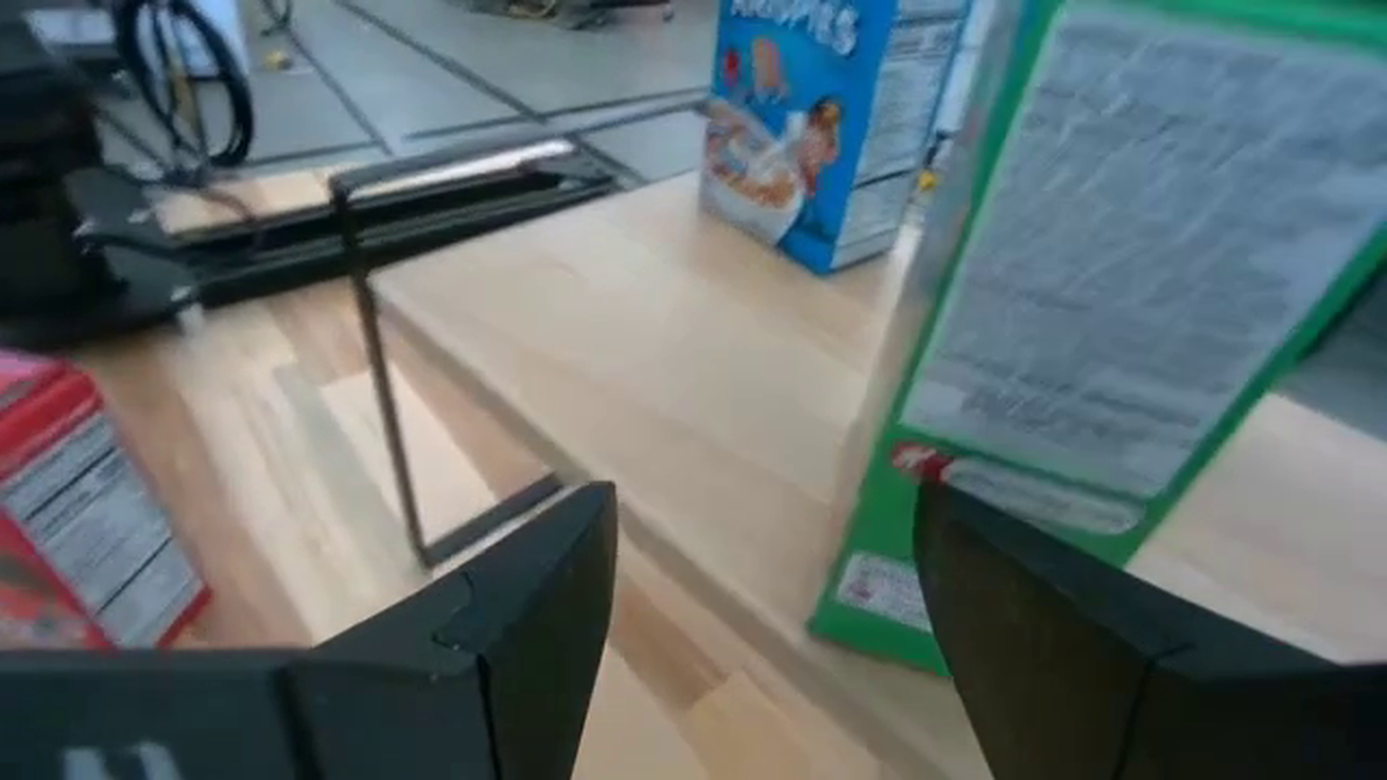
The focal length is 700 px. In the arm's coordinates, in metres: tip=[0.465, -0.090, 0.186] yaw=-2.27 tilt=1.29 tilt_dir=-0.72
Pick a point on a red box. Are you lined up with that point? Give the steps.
Red box: pixel (102, 588)
Going straight down, the gripper lands at: (738, 681)
Error right in the picture ~ -0.207 m
Error up in the picture ~ 0.073 m
Picture right, in the arm's axes = (cos(yaw), sin(yaw)) = (cos(-2.27), sin(-2.27)) = (-0.644, -0.765)
Picture up, in the arm's axes = (-sin(yaw), cos(yaw)) = (0.765, -0.644)
Move = error right * picture right + error up * picture up = -0.207 * (-0.644, -0.765) + 0.073 * (0.765, -0.644) = (0.189, 0.111) m
New position = tip + move = (0.465, -0.090) + (0.189, 0.111) = (0.654, 0.021) m
Length of the move = sqrt(0.189**2 + 0.111**2) = 0.219 m
Lined up (within 0.02 m)? 0.219 >= 0.02, so no
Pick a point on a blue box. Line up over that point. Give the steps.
Blue box: pixel (831, 66)
Going straight down, the gripper lands at: (738, 681)
Error right in the picture ~ 0.029 m
Error up in the picture ~ 0.166 m
Picture right, in the arm's axes = (cos(yaw), sin(yaw)) = (cos(-2.27), sin(-2.27)) = (-0.644, -0.765)
Picture up, in the arm's axes = (-sin(yaw), cos(yaw)) = (0.765, -0.644)
Move = error right * picture right + error up * picture up = 0.029 * (-0.644, -0.765) + 0.166 * (0.765, -0.644) = (0.108, -0.129) m
New position = tip + move = (0.465, -0.090) + (0.108, -0.129) = (0.573, -0.219) m
Length of the move = sqrt(0.108**2 + (-0.129)**2) = 0.168 m
Already lined up (within 0.02 m)? 0.168 >= 0.02, so no
